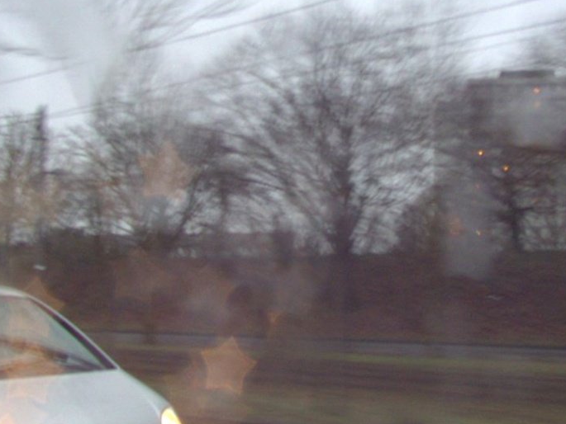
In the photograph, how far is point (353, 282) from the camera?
118ft

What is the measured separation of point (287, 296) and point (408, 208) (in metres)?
7.57

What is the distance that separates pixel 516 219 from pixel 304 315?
12.7 m

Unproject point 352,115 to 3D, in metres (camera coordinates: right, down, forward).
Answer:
(2.75, -3.70, 33.09)

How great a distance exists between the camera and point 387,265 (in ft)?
129

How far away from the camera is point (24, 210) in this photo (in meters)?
50.4

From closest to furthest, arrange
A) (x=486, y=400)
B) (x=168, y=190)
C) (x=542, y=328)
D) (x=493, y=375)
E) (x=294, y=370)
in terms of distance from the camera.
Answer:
(x=486, y=400)
(x=493, y=375)
(x=294, y=370)
(x=168, y=190)
(x=542, y=328)

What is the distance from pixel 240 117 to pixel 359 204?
998 cm

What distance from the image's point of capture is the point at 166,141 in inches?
1045

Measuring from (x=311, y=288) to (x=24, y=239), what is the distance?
2026 centimetres

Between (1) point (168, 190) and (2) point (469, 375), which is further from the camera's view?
(1) point (168, 190)

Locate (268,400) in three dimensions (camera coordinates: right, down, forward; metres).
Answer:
(-0.17, 2.12, 9.37)

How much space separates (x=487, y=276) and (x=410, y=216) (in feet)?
32.0

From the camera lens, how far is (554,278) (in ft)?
110

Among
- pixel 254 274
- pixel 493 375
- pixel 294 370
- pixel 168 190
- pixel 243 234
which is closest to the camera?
pixel 493 375

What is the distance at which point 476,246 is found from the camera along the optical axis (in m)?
40.5

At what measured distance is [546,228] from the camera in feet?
123

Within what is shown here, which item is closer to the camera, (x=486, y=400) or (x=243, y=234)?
(x=486, y=400)

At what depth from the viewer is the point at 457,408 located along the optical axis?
8894 mm

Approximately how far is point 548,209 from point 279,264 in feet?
45.1

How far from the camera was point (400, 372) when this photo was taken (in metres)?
13.5

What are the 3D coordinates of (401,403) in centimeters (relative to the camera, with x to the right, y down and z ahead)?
(136, 215, 937)

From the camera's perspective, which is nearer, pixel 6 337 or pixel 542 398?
pixel 6 337
